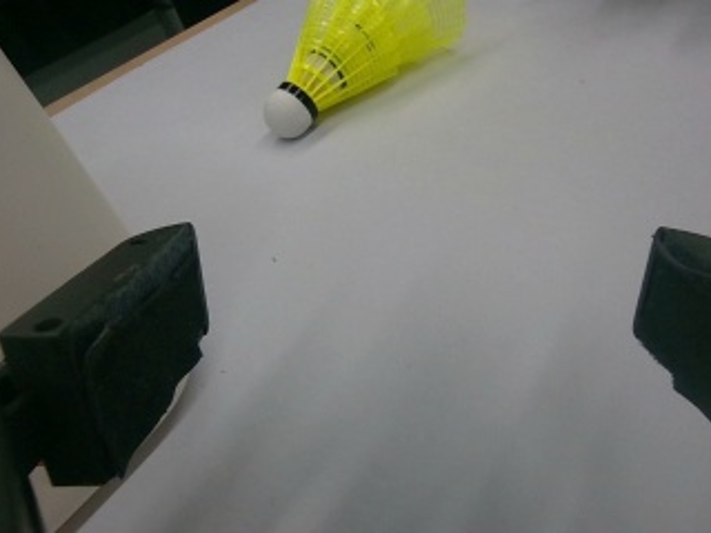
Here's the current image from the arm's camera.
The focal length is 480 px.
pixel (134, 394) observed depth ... 3.0 inches
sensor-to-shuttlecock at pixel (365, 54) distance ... 10.8 inches
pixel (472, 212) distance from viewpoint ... 8.0 inches
